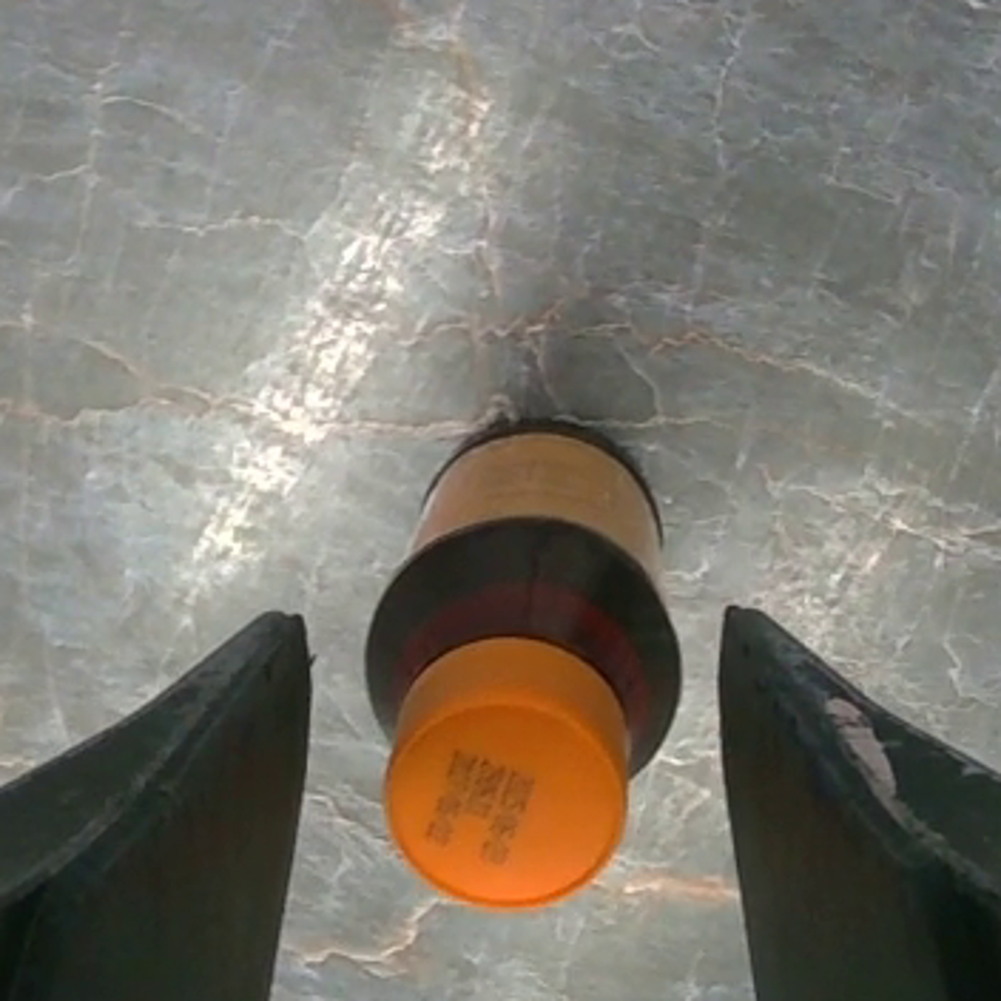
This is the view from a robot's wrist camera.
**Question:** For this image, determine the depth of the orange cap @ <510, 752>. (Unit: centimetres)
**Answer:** 13.6 cm.

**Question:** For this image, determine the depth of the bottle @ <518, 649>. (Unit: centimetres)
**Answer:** 14.2 cm.

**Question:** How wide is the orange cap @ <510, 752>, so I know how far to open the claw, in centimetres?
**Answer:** 2.7 cm.

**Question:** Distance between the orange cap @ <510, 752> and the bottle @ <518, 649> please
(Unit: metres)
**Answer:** 0.012 m.

